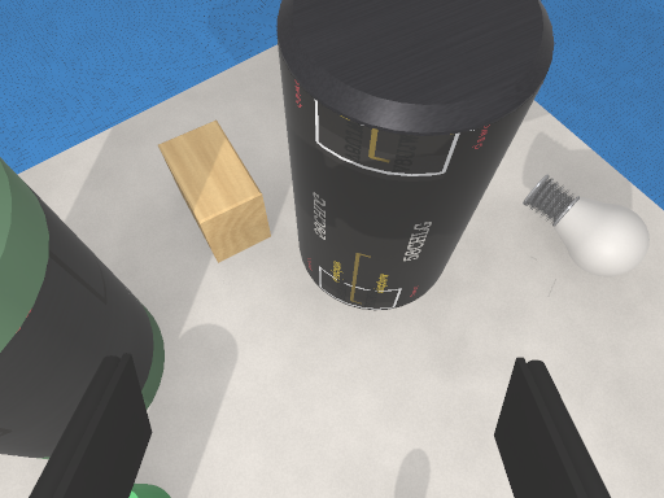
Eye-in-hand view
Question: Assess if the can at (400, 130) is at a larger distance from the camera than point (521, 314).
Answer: no

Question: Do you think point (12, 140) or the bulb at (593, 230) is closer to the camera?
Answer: bulb at (593, 230)

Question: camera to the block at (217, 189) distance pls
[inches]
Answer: 7.6

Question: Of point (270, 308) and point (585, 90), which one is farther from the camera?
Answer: point (585, 90)

